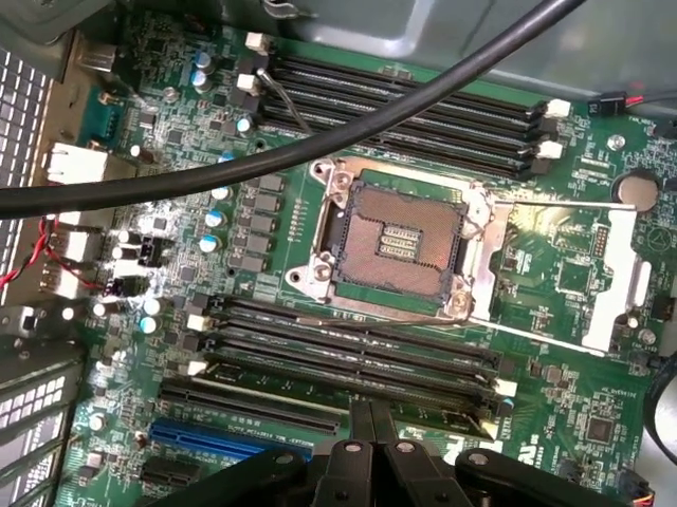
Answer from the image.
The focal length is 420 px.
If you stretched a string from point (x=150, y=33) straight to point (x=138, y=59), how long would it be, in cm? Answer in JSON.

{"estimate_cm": 1.6}

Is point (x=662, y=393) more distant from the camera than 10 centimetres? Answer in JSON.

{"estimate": true}

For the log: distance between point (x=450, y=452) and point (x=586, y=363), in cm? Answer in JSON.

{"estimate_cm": 8.3}

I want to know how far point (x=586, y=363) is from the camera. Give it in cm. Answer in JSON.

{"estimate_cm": 21.1}

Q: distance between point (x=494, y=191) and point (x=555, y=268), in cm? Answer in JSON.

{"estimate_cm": 5.1}

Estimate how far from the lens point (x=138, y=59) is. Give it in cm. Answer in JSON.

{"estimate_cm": 21.1}

